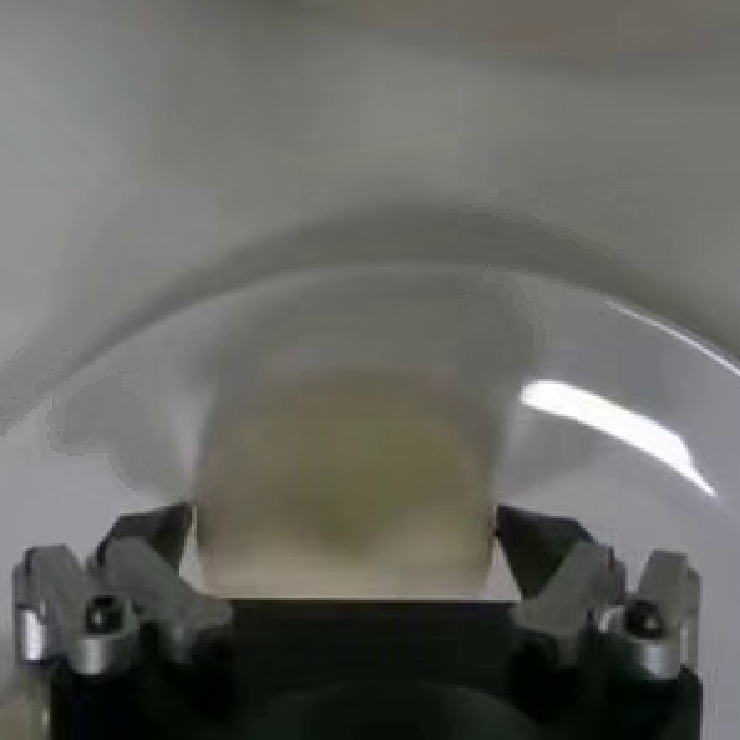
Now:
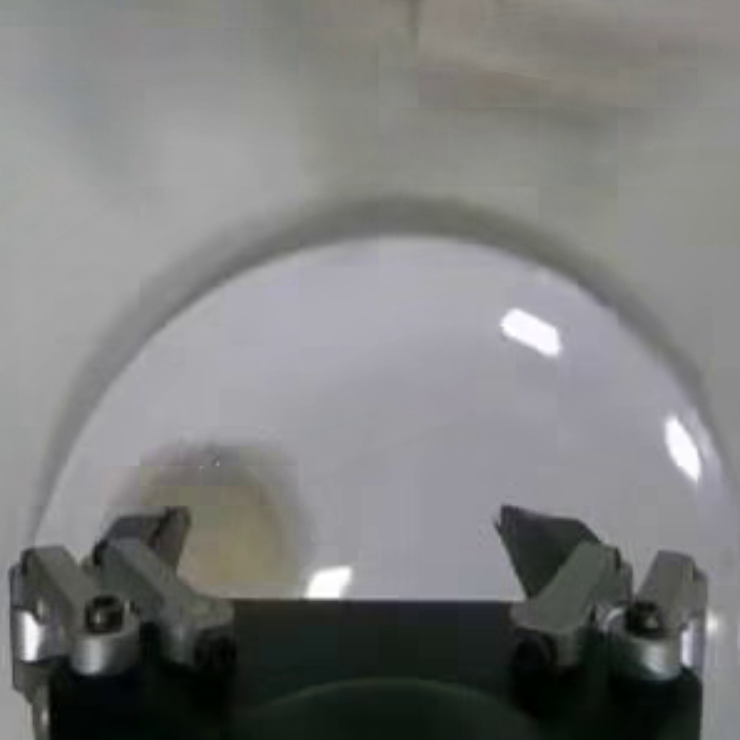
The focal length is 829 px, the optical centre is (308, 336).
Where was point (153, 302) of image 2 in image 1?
[20, 385]
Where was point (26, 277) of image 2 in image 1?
out of view
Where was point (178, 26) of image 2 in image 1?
out of view
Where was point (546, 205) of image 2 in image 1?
[612, 199]
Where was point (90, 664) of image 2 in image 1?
on the gripper
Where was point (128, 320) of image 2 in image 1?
out of view
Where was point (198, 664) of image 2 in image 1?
on the gripper
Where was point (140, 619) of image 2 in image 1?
on the gripper
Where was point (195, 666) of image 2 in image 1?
on the gripper
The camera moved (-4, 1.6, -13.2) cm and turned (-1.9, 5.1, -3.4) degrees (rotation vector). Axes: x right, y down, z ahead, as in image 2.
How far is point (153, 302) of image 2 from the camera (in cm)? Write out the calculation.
Match in image 1: (20, 385)
Lens distortion: small
With the camera's turn undone = (20, 385) rotated by (1.9, -5.1, 3.4) degrees = (-67, 339)
Shift in x = -67 - 153 = -220 px
Pixels from centre = -67 - 308 = -375 px
Depth = (focal length * move right - pixels from centre * move ahead) / shift = (829 * (-4) - (-375) * (-13.2)) / (-220) = (-3316 - 4950) / (-220) = -8266 / (-220) = 37.6 cm
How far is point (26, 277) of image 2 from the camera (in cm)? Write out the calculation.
Match in image 1: out of view, so can't triangulate
Estimated depth ≈ 36.8 cm
